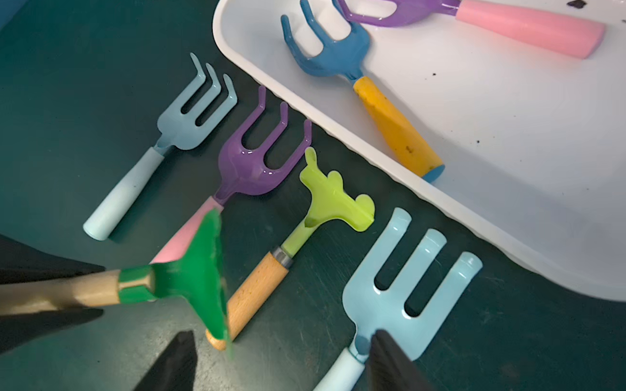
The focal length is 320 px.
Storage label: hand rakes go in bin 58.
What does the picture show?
Colourful small garden hand tools lie on a dark green surface and in a white tray, with a green-headed one held by the gripper.
camera distance: the pale blue rake located at (406, 284) less than pixel (212, 0)? Write 1 for yes and 0 for no.
1
How far away does pixel (282, 323) sit from the point where this was shot? (in m) Answer in a sentence.
The depth is 0.273 meters.
Which is the more faraway one, pixel (102, 76) or pixel (284, 227)? Answer in a sentence.
I'd go with pixel (102, 76).
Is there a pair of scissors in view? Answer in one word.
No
Please tell me the depth of pixel (547, 18) as seen from the camera. (in m) Tell me briefly.
Close to 0.277 meters.
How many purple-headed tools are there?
There are two purple-headed tools.
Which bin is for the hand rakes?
Bin 58
